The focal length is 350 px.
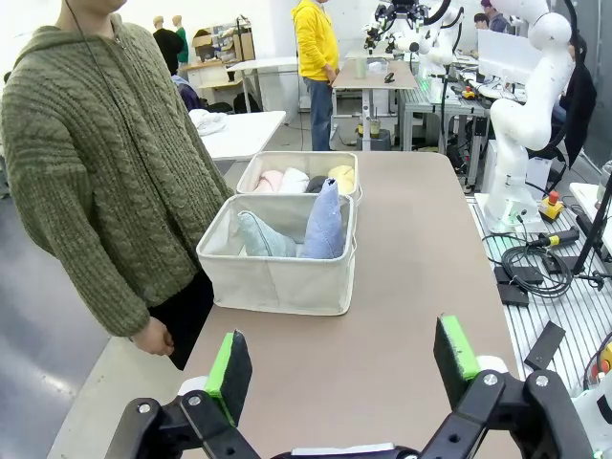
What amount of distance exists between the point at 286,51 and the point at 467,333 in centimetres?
423.5

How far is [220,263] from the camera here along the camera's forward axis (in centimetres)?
61.0

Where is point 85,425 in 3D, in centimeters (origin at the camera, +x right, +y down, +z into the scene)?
(-105.9, 92.3, 125.8)

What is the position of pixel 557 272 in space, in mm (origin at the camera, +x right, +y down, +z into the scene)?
(747, 112, 834)

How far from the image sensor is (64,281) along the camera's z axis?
7.036 feet

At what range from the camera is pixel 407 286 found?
0.692m

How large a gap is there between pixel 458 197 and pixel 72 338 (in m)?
2.140

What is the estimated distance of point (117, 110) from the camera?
50.4cm

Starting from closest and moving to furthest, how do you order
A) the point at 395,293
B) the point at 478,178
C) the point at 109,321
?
the point at 109,321
the point at 395,293
the point at 478,178

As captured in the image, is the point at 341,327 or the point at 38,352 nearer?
the point at 341,327

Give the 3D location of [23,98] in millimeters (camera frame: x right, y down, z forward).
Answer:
(-414, -200, 360)

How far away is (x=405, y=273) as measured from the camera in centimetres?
72.1

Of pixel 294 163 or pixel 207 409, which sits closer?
pixel 207 409

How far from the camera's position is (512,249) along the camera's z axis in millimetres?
933

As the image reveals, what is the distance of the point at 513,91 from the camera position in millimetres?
2142

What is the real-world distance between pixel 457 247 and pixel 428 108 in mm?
1771

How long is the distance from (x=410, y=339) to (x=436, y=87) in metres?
2.348

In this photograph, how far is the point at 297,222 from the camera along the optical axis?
79.5 cm

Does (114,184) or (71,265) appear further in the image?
(114,184)

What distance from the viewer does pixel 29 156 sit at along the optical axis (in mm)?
383

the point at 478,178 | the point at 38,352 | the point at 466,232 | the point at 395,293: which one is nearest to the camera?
the point at 395,293

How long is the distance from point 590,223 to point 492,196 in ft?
1.368

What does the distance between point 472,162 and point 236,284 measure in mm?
2435
